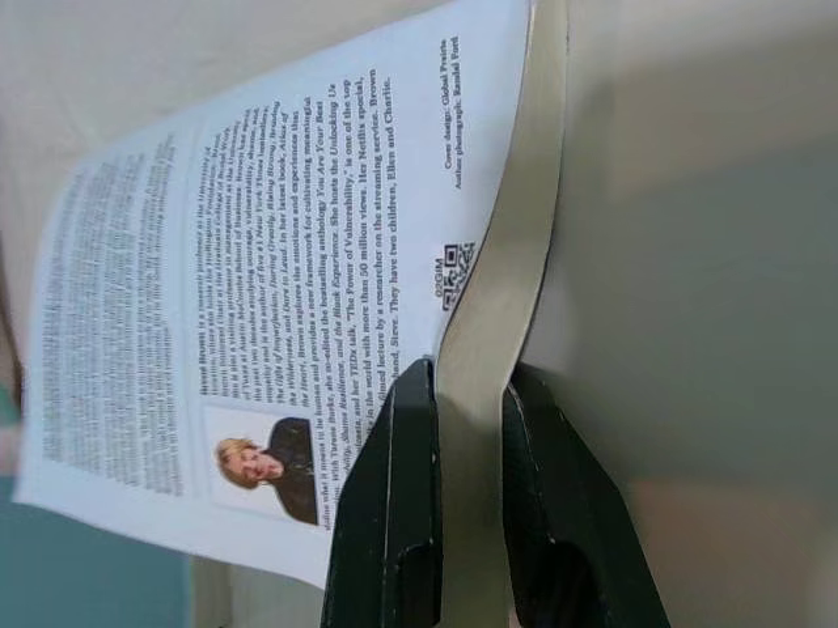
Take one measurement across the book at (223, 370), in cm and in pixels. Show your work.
Actual size: about 13.4 cm
Endpoints: (171, 549), (318, 53)
Size in the image = sqrt((318 - 171)^2 + (549 - 53)^2) = 517 px
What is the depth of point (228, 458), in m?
0.125
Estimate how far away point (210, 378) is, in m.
0.127
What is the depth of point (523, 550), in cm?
7.4
